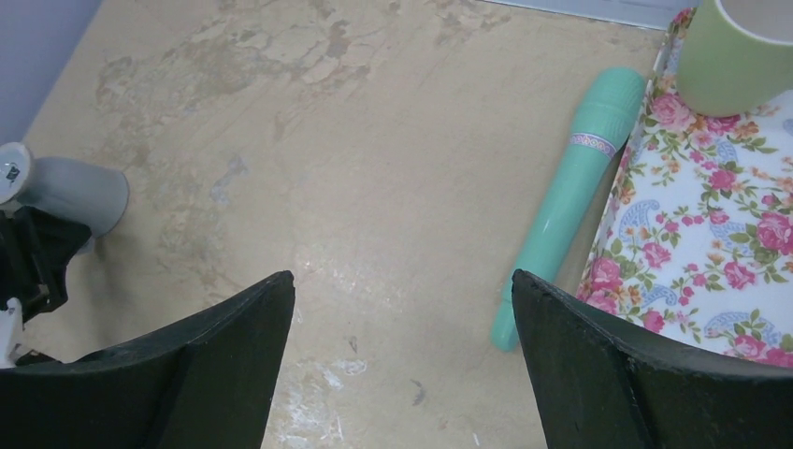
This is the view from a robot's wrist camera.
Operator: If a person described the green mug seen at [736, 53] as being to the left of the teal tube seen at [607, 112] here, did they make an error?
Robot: yes
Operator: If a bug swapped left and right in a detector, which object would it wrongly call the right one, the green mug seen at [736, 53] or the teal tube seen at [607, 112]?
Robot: the teal tube
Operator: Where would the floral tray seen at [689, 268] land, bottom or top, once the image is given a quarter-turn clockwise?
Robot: bottom
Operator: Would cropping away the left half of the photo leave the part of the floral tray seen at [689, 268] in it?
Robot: yes
